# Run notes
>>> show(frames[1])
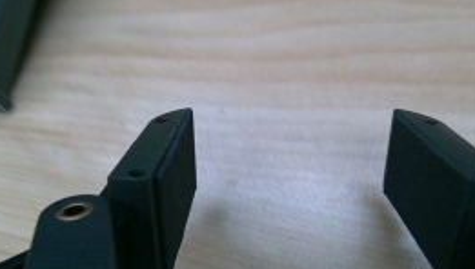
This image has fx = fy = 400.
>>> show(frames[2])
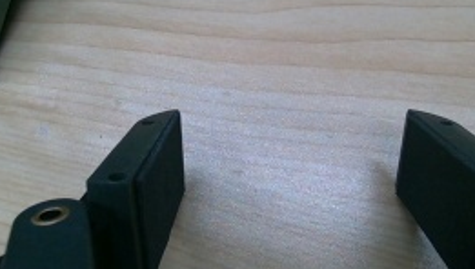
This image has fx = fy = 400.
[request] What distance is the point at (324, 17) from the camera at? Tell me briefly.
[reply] 0.133 meters.
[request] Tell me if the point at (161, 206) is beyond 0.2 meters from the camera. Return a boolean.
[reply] False
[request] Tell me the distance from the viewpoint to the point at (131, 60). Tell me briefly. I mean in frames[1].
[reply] About 0.145 meters.
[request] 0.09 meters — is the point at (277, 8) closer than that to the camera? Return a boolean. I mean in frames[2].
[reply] False
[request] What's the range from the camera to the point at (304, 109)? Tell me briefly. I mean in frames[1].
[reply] 0.127 meters.
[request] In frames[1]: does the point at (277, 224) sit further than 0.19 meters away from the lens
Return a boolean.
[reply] False
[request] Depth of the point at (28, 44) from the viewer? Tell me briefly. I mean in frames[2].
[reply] The depth is 0.132 meters.
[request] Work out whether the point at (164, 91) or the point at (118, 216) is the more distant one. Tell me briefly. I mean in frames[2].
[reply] It would be the point at (164, 91).
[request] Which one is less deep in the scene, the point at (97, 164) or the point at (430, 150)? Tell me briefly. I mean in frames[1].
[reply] The point at (430, 150) is nearer.
